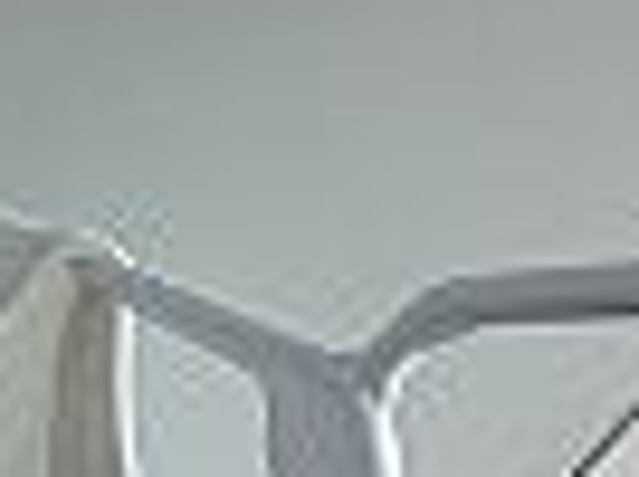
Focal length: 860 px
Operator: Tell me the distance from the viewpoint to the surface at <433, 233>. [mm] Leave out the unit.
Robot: 401
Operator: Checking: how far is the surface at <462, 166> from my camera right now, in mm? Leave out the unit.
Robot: 400
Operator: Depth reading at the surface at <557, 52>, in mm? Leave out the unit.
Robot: 402
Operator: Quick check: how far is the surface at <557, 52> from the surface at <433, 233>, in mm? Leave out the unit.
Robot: 96
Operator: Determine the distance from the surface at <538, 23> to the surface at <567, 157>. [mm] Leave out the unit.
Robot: 63
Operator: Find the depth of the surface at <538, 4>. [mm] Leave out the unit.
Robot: 407
